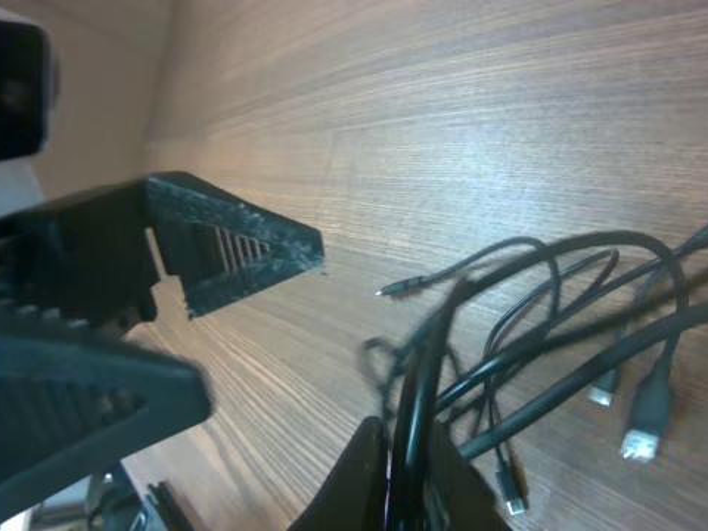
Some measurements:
Within the frame, could more equal-width items be lined up side by side to the right of the small plug at (649, 418) than to its left?
=> No.
Panning a tight window horizontally from the smaller connector at (397, 288) toward the small plug at (649, 418): is that a pan to the left or right?
=> Right.
If you crop this photo a little at a time from the bottom edge, which of the small plug at (649, 418) or the smaller connector at (397, 288) gets cut off first?
=> The small plug.
